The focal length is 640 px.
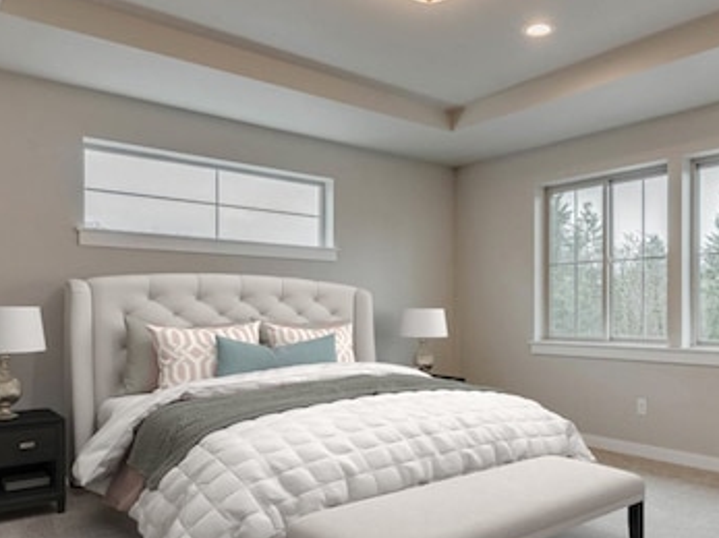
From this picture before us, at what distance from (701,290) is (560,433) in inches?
75.2

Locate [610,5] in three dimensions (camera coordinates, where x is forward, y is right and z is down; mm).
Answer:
(3161, 1270, -1326)

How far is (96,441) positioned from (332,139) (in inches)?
114

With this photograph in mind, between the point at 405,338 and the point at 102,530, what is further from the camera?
the point at 405,338

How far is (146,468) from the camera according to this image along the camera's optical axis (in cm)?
284

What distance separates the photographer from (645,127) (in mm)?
4430

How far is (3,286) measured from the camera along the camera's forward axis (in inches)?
157

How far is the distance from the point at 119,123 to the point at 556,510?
3.59m

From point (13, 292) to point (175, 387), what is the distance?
133 centimetres

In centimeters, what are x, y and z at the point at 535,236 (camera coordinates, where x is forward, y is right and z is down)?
(523, 149, -27)

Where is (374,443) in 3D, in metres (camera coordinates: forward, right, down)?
(2.55, 0.07, 0.71)

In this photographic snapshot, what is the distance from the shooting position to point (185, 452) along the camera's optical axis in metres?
2.60

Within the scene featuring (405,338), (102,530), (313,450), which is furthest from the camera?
(405,338)

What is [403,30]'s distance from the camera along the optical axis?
3604mm

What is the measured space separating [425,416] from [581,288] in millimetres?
2739

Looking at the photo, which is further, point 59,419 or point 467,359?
point 467,359

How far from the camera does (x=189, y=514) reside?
2327 mm

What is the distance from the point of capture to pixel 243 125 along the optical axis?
16.0 ft

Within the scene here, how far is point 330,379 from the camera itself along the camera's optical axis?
3.57 metres

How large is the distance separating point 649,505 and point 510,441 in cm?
105

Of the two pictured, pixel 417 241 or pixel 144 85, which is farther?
pixel 417 241

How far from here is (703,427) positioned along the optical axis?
3.97m

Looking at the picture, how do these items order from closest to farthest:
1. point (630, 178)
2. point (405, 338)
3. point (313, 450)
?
point (313, 450), point (630, 178), point (405, 338)
